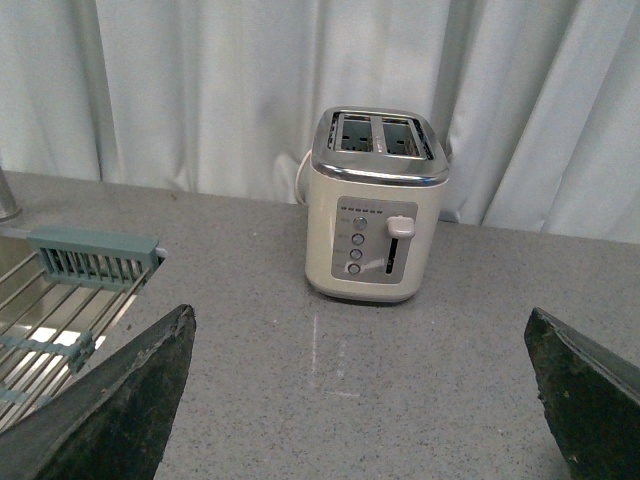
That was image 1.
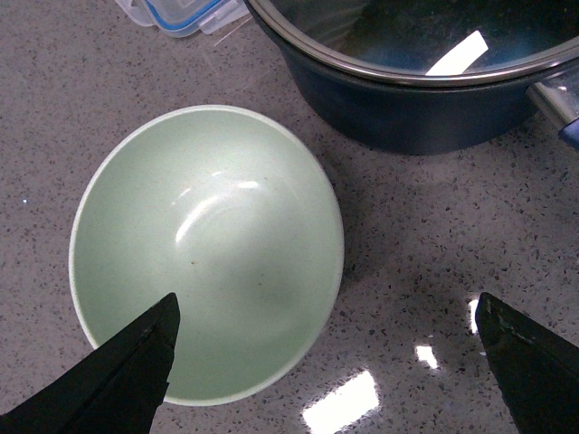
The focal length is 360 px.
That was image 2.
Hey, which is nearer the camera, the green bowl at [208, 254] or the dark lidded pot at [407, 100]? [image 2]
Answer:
dark lidded pot
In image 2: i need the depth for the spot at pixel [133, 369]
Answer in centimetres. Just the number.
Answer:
7.6
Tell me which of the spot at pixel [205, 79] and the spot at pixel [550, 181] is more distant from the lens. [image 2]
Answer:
spot at pixel [205, 79]
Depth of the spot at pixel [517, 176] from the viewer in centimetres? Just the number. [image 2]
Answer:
18.5
